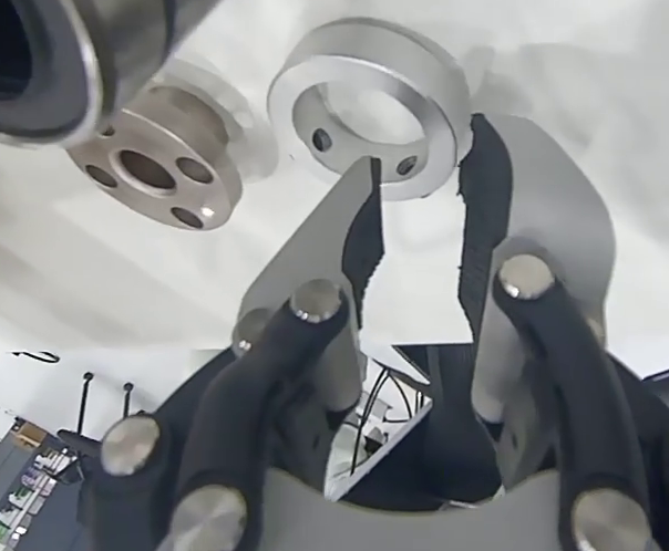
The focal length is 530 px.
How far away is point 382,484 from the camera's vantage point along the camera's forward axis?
0.727 m

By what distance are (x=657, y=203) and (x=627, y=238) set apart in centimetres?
1.8

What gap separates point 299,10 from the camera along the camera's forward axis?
118 millimetres

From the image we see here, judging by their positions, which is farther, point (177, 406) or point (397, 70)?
point (397, 70)

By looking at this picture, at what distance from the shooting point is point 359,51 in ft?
0.361

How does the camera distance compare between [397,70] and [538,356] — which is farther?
[397,70]

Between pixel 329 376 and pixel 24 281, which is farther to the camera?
pixel 24 281

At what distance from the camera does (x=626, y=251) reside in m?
0.146

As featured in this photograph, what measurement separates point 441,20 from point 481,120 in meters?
0.024

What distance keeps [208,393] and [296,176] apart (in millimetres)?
107

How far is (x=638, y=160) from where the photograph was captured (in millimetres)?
116

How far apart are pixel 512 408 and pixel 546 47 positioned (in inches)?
2.84

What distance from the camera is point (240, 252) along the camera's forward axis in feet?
0.802

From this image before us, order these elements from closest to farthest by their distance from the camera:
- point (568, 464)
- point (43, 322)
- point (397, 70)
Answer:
point (568, 464)
point (397, 70)
point (43, 322)

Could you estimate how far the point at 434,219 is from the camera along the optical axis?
169 mm

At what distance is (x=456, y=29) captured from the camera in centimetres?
10.5

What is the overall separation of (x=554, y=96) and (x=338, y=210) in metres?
0.055

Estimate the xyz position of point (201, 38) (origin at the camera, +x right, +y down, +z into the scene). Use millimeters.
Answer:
(-38, -63, 139)

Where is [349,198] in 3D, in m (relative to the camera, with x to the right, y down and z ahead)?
(0.002, -0.016, 0.113)

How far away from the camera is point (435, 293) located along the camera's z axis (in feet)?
0.690

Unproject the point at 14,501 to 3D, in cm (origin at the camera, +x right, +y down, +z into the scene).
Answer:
(-233.7, 163.1, 456.0)

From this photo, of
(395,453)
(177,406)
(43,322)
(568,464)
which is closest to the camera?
(568,464)

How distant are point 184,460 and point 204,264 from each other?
0.205m
